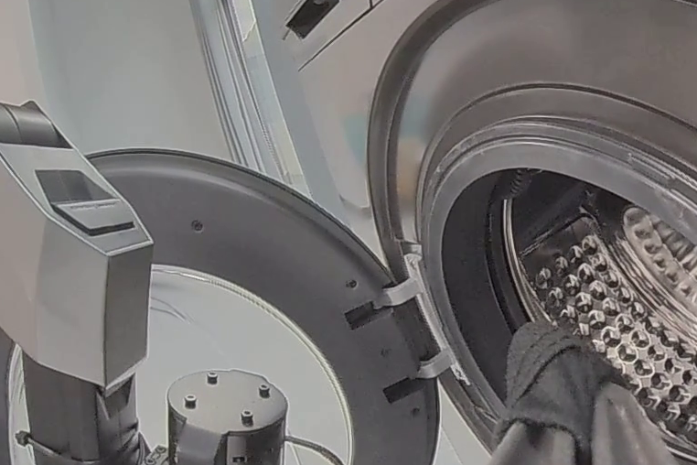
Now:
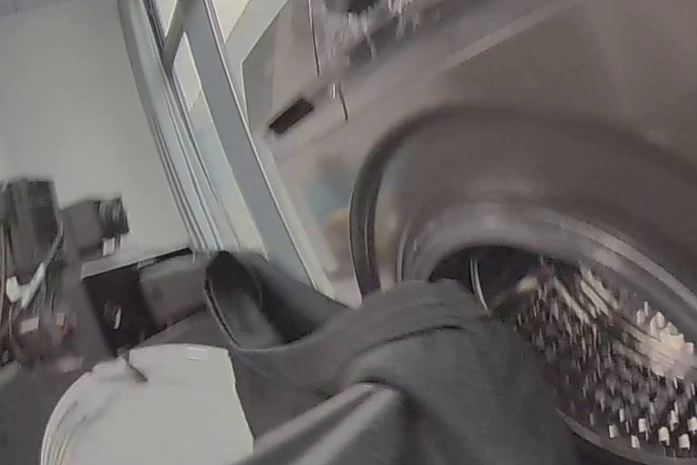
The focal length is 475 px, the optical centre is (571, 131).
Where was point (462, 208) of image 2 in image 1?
[502, 122]
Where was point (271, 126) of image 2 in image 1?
[289, 25]
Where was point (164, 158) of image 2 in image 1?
[213, 78]
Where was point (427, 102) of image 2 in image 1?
out of view
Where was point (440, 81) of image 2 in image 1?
out of view
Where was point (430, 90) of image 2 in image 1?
out of view
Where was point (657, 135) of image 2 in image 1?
out of view
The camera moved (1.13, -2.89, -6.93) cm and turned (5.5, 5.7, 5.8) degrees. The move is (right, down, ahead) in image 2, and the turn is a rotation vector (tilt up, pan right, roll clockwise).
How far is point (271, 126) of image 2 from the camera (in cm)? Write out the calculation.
Match in image 1: (289, 25)
Lens distortion: too large to triangulate
Depth by eye ≈ 42.7 cm
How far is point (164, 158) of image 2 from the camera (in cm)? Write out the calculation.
Match in image 1: (213, 78)
Lens distortion: too large to triangulate
Depth by eye ≈ 284.8 cm
